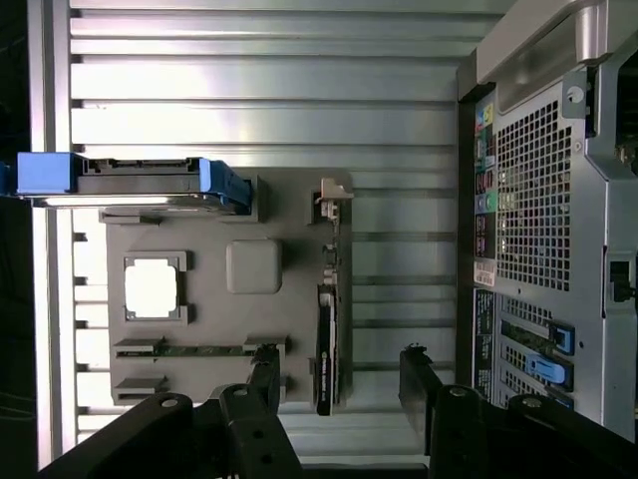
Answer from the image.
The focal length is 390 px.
Q1. What's the range from the camera to the point at 172,402? [centimeters] Number only.
A1. 9.9

Q2. I need to know: is the point at 502,166 nearer the camera than the point at 115,374 is?
A2. Yes

Q3. The point at 474,336 is how far from the point at 459,159? [centimeters] Number only.
A3. 15.5

Q4. Looking at this photo, what's the depth of the point at 159,152? [centimeters] Number only.
A4. 35.1

Q5. Who is nearer to the camera, the point at 474,336 or the point at 504,95?
A5. point at 504,95

Q6. Between the point at 172,402 and the point at 502,166, how far is it? [centimeters] Number only.
A6. 27.7

Q7. what depth is the point at 459,159 at
[centimeters] Number only.
A7. 33.7

Q8. How long would a straight line from the point at 115,374 to the point at 504,95 be? [centimeters] Number only.
A8. 39.7

